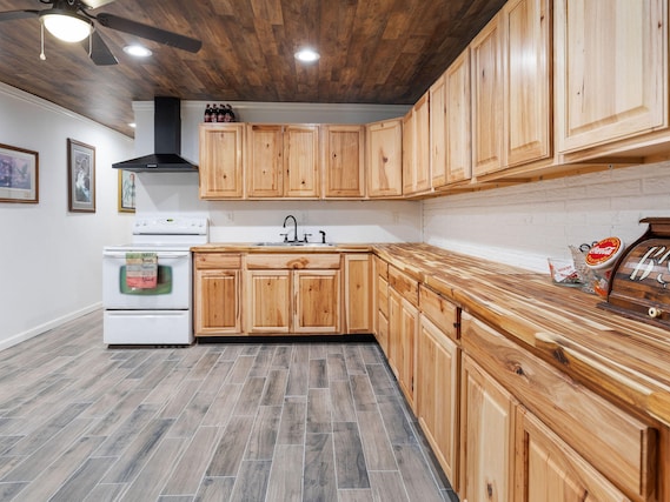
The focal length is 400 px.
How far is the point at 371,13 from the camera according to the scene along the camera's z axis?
7.98 ft

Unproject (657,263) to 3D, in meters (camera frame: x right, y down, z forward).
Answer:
(0.84, 0.03, 1.02)

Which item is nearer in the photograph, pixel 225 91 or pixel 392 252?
pixel 392 252

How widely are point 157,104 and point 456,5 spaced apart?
122 inches

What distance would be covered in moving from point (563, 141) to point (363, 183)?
2.80 metres

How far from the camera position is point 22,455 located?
2.02 metres

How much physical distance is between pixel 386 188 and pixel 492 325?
2.76m

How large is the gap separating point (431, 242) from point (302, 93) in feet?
6.56

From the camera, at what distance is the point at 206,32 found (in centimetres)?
268

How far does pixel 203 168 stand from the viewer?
3.98 metres

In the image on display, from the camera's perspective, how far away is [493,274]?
1.94m

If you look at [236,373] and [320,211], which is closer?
[236,373]

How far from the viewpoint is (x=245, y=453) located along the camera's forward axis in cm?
203

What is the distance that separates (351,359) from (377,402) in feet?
2.90

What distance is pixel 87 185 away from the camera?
16.7 ft

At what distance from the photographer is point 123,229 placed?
19.9 ft

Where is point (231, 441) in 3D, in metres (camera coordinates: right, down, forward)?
(-0.56, 1.03, 2.14)

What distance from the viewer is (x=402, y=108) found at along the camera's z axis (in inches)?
173

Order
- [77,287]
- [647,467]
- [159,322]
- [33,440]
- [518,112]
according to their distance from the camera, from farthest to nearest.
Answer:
[77,287]
[159,322]
[33,440]
[518,112]
[647,467]

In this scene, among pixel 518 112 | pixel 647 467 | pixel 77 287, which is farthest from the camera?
pixel 77 287

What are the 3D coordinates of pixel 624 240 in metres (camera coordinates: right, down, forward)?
(1.09, -0.04, 1.48)

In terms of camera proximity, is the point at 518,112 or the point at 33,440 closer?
the point at 518,112

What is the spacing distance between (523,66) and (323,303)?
2.75 metres
